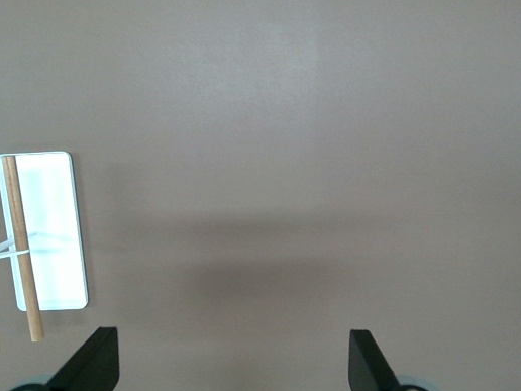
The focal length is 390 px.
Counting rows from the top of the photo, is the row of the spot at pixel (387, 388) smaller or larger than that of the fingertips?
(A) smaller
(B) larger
(B)
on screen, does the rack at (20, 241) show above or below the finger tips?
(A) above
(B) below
(A)
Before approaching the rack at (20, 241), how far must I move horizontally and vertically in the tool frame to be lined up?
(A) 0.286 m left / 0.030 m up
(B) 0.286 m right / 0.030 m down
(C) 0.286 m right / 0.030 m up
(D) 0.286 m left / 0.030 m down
(D)
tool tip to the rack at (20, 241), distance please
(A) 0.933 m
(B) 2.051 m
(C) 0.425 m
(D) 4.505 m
(C)
